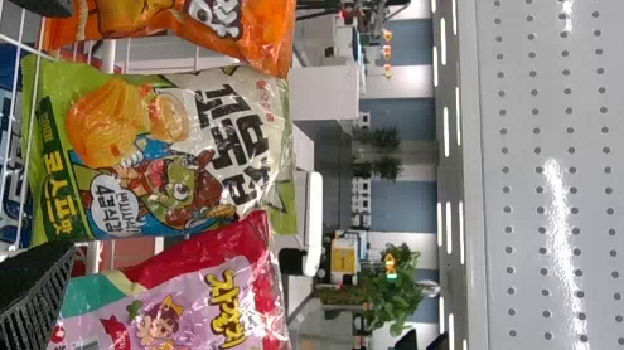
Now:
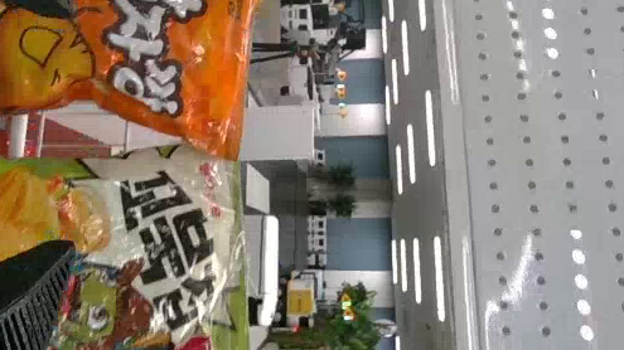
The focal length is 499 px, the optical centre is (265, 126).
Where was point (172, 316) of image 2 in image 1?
[236, 194]
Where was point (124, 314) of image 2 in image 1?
[200, 189]
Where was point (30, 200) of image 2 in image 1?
[128, 103]
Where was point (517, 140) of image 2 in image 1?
[523, 56]
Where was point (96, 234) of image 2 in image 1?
[178, 129]
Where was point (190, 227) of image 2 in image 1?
[250, 128]
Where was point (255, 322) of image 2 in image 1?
[300, 273]
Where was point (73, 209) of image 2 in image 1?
[160, 110]
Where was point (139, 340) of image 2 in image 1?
[212, 210]
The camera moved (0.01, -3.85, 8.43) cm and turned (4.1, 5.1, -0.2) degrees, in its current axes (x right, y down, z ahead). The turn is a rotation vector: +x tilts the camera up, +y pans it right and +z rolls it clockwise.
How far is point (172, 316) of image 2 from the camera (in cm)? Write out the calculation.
In image 1: (236, 194)
Lens distortion: small
Without the rotation = (236, 194) rotated by (-4.1, -5.1, 0.2) degrees = (190, 231)
Parallax in y = 231 - 316 = -85 px
Pixels from centre = 231 - 126 = 105 px
Depth = (focal length × move down - pixels from centre × move ahead) / parallax = (499 × (-3.85) - 105 × 8.43) / (-85) = (-1921.15 - 885.15) / (-85) = -2806.3 / (-85) = 33.0 cm
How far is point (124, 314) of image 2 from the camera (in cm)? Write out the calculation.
In image 1: (200, 189)
Lens distortion: small
Without the rotation = (200, 189) rotated by (-4.1, -5.1, 0.2) degrees = (153, 227)
Parallax in y = 227 - 314 = -87 px
Pixels from centre = 227 - 126 = 101 px
Depth = (focal length × move down - pixels from centre × move ahead) / parallax = (499 × (-3.85) - 101 × 8.43) / (-87) = (-1921.15 - 851.43) / (-87) = -2772.58 / (-87) = 31.9 cm
